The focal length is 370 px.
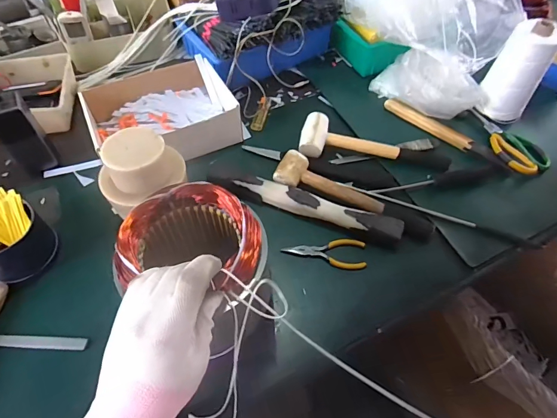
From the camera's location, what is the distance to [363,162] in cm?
65.9

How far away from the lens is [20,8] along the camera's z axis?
885 millimetres

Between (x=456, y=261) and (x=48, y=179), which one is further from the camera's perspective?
(x=48, y=179)

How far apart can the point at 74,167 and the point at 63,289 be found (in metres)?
0.225

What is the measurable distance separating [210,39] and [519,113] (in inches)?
25.19

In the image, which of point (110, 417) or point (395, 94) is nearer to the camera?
point (110, 417)

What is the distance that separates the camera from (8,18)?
34.19 inches

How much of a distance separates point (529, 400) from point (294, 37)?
0.874m

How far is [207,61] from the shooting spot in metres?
0.709

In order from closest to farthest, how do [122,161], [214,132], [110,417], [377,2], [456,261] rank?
1. [110,417]
2. [122,161]
3. [456,261]
4. [214,132]
5. [377,2]

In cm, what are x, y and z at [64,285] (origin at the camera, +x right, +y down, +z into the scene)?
(-31.7, 11.4, 54.4)

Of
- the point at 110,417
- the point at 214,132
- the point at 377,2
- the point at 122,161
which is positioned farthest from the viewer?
the point at 377,2

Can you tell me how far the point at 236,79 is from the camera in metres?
0.750

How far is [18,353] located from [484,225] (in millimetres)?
672

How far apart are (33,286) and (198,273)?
38.2 cm

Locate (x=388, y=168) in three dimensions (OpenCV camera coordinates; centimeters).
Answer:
(19.5, -7.1, 64.8)

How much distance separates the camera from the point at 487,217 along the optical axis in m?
0.587

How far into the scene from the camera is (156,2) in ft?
2.720

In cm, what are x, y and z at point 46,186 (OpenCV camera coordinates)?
(-39.1, -3.8, 61.9)

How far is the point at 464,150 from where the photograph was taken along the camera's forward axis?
671 millimetres

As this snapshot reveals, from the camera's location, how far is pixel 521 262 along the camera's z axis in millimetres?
1033
